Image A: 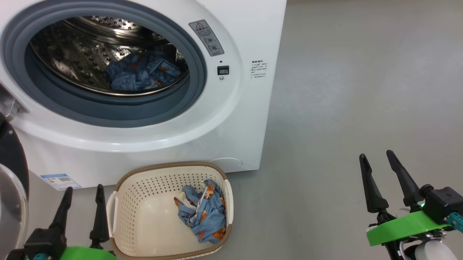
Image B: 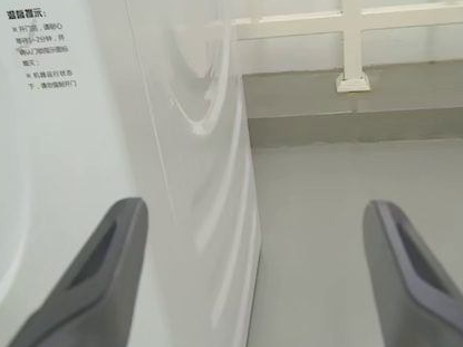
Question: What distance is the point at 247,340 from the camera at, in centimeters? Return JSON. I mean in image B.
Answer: {"answer_cm": 70.8}

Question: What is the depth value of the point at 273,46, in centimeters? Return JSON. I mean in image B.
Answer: {"answer_cm": 115.6}

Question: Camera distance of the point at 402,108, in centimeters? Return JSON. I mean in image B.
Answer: {"answer_cm": 103.8}

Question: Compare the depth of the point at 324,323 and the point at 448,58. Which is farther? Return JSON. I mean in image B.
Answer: {"answer": "point at 448,58"}

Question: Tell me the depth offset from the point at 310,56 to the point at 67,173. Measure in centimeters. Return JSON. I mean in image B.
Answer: {"answer_cm": -82.9}

